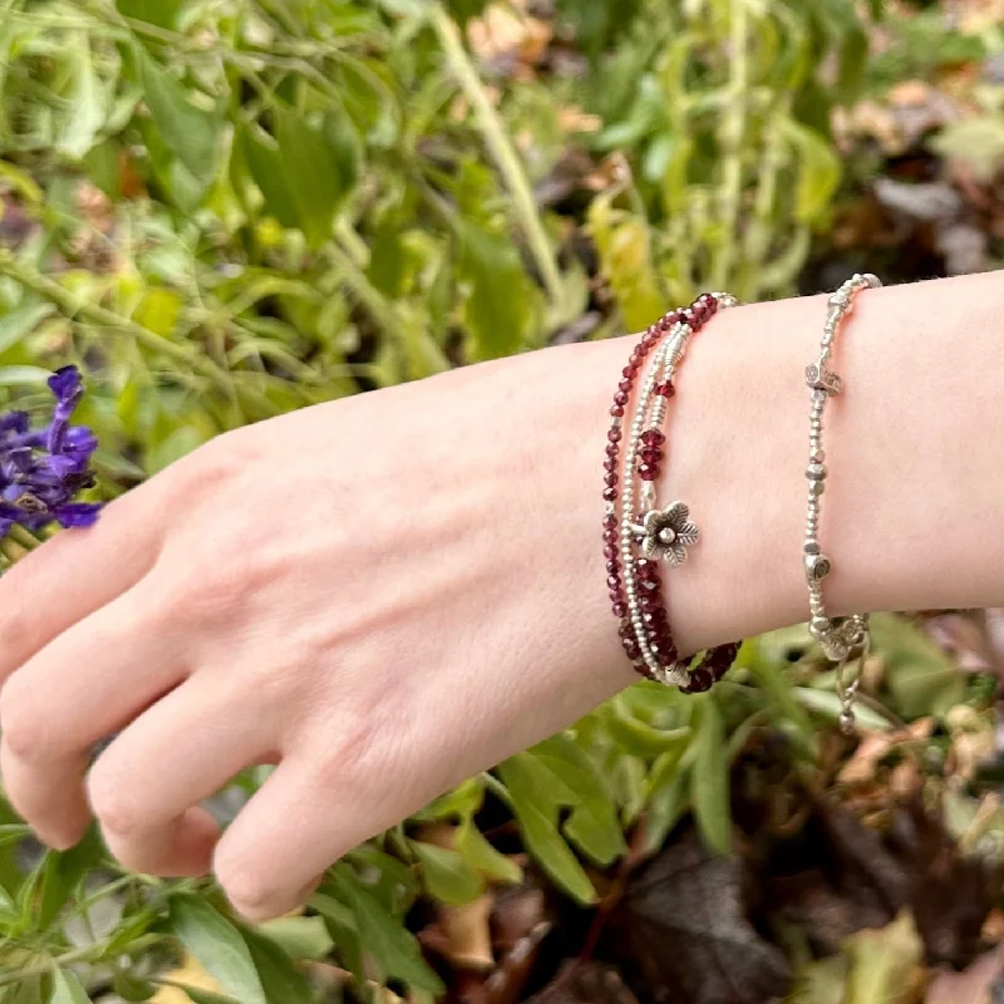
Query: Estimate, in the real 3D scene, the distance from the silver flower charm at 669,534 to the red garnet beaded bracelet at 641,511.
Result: distance from the silver flower charm at 669,534 to the red garnet beaded bracelet at 641,511 is roughly 0.6 centimeters
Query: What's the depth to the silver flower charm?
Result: The camera sees the silver flower charm at a depth of 27.0 centimeters.
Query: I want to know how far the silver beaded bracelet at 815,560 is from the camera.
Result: From where the picture was taken, the silver beaded bracelet at 815,560 is about 26.6 centimeters away.
